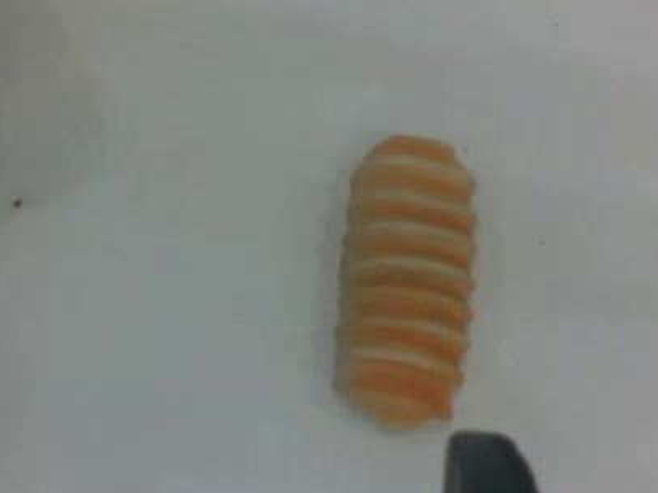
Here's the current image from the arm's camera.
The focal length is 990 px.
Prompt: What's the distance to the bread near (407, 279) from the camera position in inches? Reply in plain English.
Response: Roughly 18.6 in from the viewpoint.

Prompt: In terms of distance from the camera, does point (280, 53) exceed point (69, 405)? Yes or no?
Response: Yes.

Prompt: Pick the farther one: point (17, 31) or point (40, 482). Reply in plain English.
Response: Point (17, 31) is the farther one.

